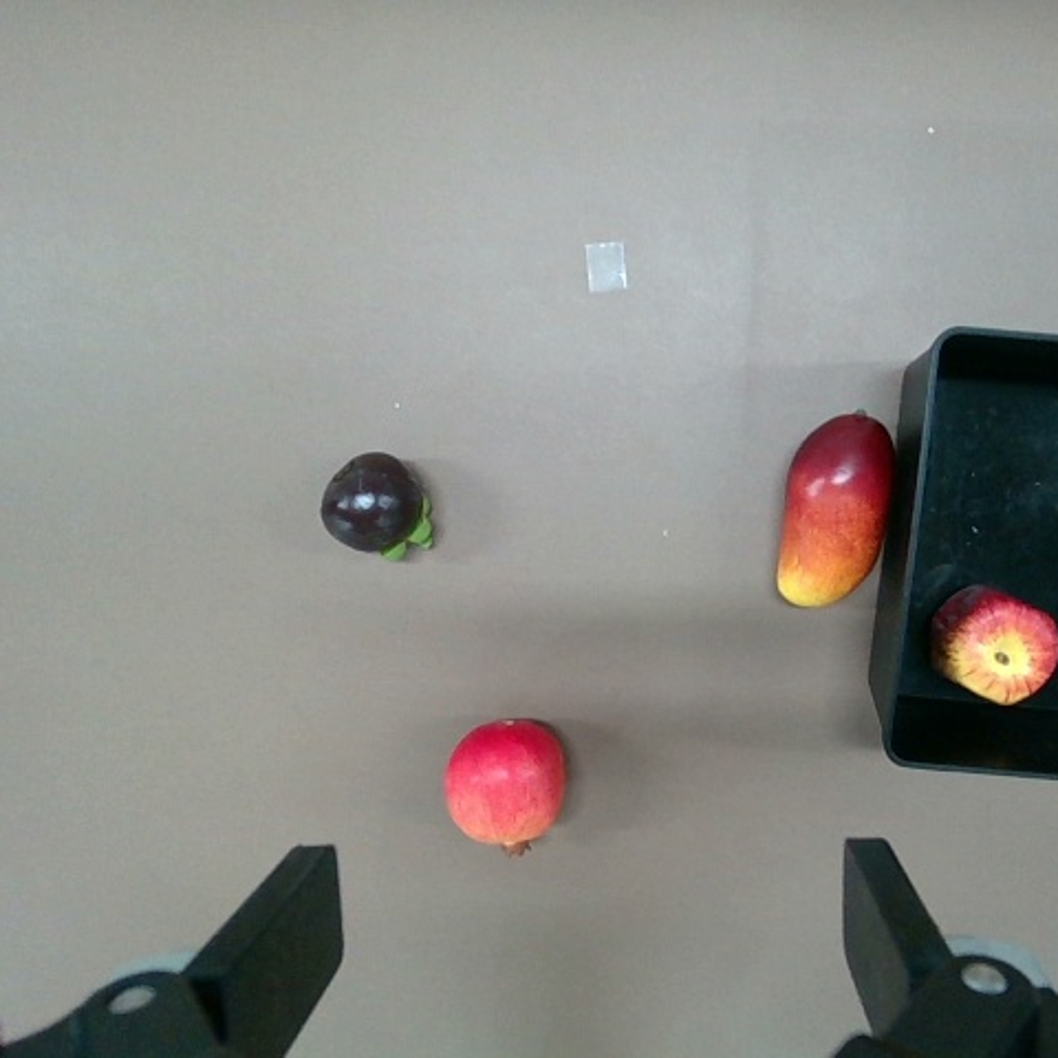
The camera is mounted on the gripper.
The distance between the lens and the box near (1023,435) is 544 mm.
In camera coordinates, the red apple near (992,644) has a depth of 493 mm.
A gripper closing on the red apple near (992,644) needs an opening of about 72 mm.
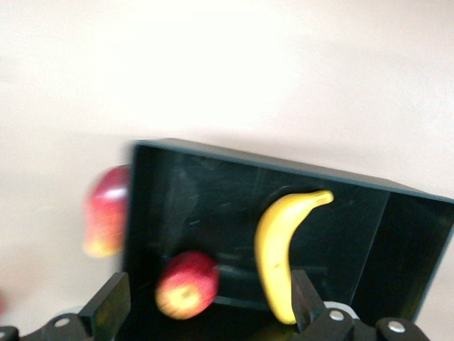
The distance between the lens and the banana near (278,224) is 334 mm.
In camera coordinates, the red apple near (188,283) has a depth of 323 mm.
